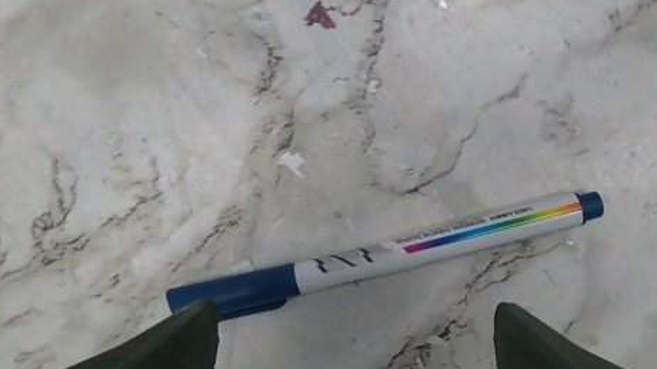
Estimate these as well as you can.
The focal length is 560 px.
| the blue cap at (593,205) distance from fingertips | 8.9 cm |
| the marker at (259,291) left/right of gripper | left |
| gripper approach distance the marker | 2.4 cm |
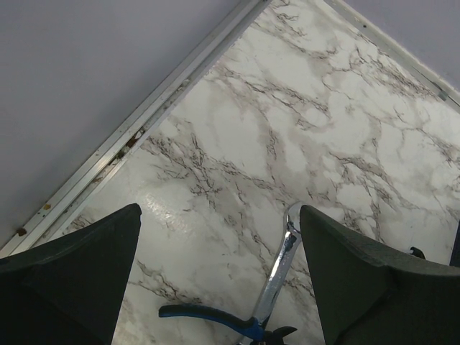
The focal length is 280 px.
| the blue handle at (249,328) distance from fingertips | 21.4 cm |
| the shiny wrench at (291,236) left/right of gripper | right |
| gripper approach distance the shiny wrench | 8.4 cm |
